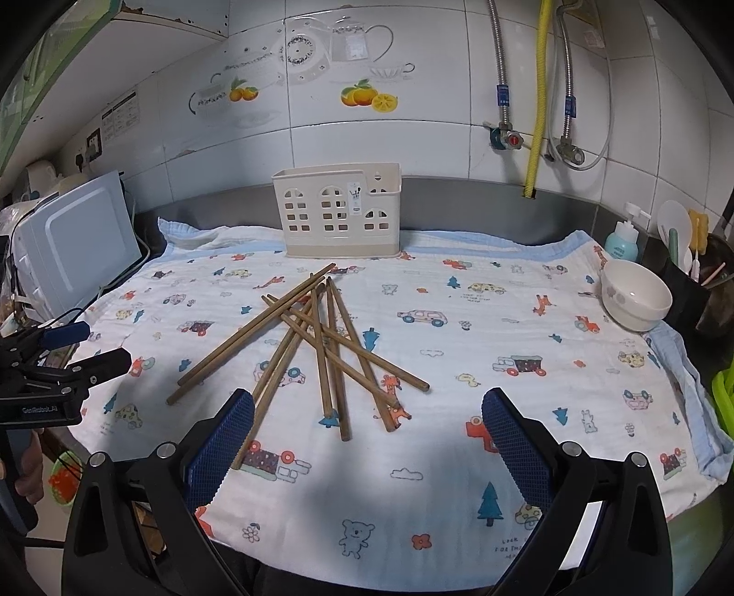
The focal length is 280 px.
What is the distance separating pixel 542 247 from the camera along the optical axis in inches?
17.94

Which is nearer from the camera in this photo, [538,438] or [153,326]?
[538,438]

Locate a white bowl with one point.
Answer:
[636, 296]

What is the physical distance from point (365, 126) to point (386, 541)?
559 mm

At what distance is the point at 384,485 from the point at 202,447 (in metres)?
0.14

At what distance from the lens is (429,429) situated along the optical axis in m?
0.20

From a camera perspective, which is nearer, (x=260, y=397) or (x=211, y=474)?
(x=211, y=474)

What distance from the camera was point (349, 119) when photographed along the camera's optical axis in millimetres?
422

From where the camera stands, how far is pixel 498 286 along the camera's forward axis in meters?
0.36

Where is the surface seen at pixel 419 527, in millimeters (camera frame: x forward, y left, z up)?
(140, -34, -138)

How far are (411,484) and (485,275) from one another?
1.037ft

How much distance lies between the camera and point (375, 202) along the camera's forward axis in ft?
1.27

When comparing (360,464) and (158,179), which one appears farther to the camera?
(158,179)

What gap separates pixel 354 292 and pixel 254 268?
0.19 meters

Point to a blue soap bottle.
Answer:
[622,243]

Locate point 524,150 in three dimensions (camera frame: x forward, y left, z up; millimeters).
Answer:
(408, -300, 306)

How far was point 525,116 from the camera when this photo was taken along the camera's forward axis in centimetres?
36.5

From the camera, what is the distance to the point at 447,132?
0.42m

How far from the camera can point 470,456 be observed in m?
0.18
